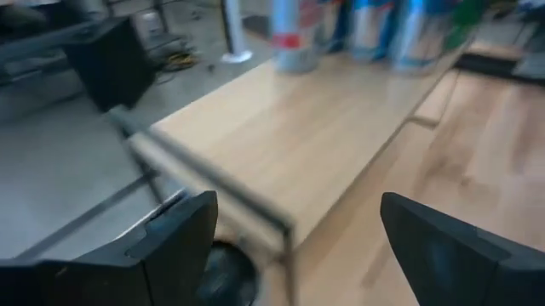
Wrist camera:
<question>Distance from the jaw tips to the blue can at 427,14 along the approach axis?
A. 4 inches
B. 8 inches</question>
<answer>B. 8 inches</answer>
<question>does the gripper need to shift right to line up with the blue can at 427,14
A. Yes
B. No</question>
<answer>A. Yes</answer>
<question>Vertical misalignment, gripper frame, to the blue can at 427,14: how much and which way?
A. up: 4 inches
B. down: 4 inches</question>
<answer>A. up: 4 inches</answer>
